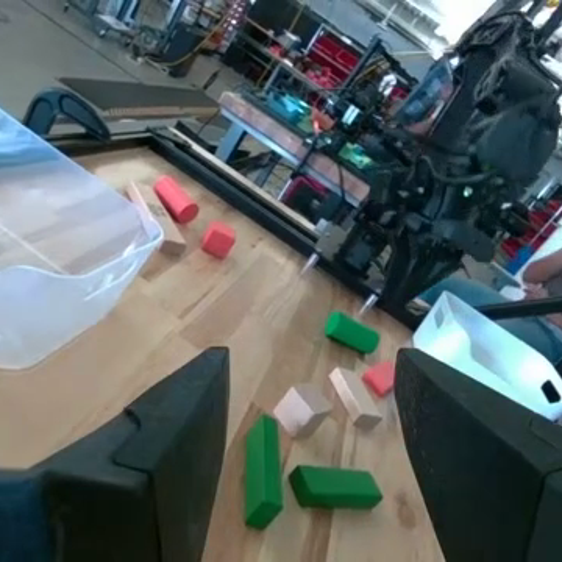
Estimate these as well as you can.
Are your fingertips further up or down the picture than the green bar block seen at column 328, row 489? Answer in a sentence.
The fingertips are further up in the picture.

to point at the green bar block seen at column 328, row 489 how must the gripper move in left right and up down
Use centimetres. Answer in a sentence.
The lateral and vertical move bringing the gripper in line with the green bar block seen at column 328, row 489 is 2.7 cm right and 20.2 cm down.

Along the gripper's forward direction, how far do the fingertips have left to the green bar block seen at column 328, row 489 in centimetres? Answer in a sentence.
In the gripper's forward direction, the gap from the tips to the green bar block seen at column 328, row 489 measures 19.0 cm.

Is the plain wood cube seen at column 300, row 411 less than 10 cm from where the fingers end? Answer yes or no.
no

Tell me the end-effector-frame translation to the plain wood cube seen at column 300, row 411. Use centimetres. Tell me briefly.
Go 0.9 cm right, 17.6 cm down and 24.8 cm forward.

